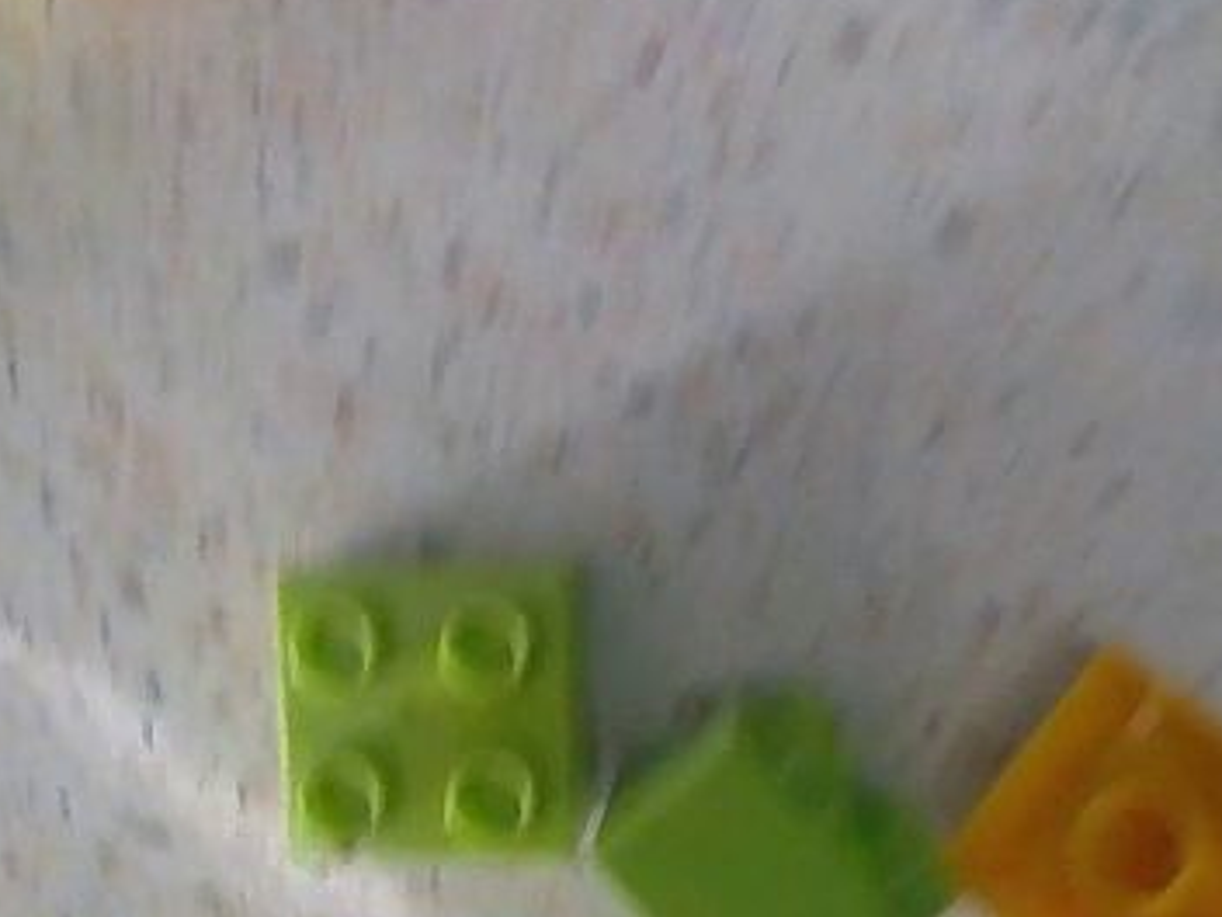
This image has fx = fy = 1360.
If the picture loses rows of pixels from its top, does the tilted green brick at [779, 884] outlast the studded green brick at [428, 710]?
Yes
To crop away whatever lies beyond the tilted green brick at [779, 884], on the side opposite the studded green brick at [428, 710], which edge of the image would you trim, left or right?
Right
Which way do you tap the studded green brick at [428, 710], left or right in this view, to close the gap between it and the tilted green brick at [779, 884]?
Right
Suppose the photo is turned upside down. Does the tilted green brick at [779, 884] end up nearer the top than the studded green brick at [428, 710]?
Yes
